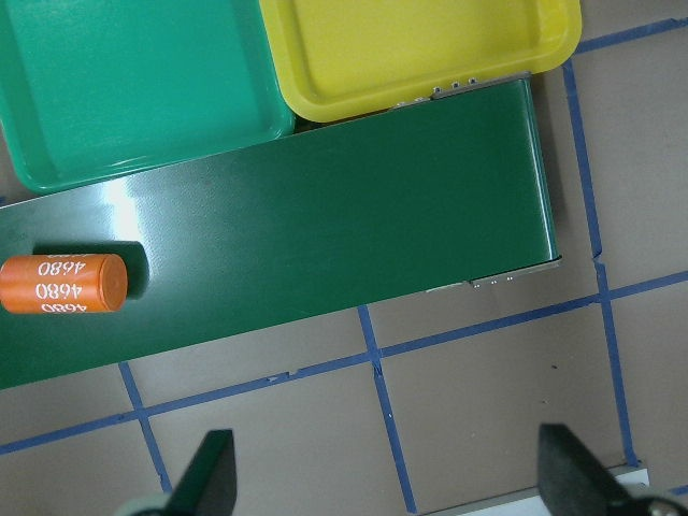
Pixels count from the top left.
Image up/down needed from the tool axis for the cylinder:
Up
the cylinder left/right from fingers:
Left 25.5 cm
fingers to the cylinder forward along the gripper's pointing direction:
23.5 cm
